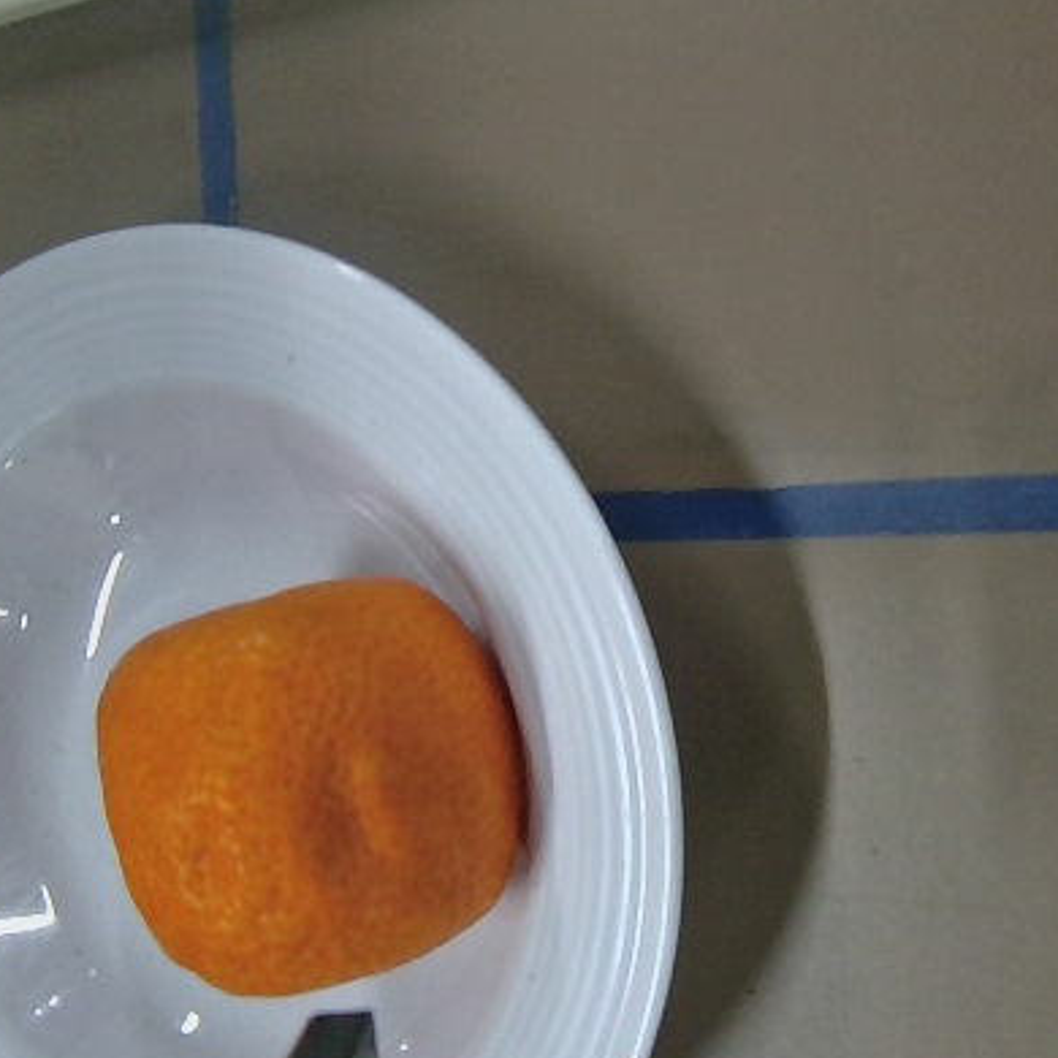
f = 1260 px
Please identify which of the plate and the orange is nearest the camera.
the orange
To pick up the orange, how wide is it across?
6.9 centimeters
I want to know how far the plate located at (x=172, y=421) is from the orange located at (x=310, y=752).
9.6 centimeters
